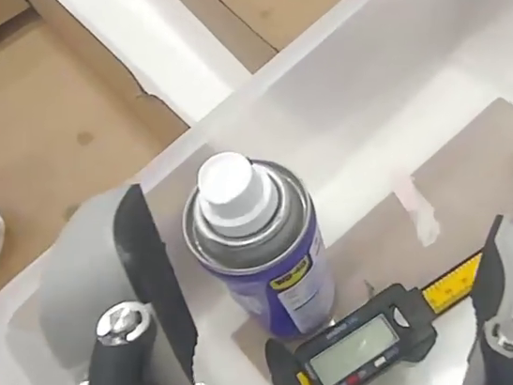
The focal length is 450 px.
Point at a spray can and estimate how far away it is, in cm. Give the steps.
Position in the image: (264, 252)
Edge pixels: (224, 283), (311, 198)
Span in the image = sqrt((311 - 224)^2 + (283 - 198)^2) = 122 px
Actual span: about 4.1 cm
Depth = focal length * actual span / span in the image = 450 * 4.1 / 122 = 15.1 cm
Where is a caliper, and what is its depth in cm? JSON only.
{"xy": [423, 299], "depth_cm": 20.0}
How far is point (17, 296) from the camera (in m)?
0.149
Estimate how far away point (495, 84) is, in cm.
28.8
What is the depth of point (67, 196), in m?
0.277
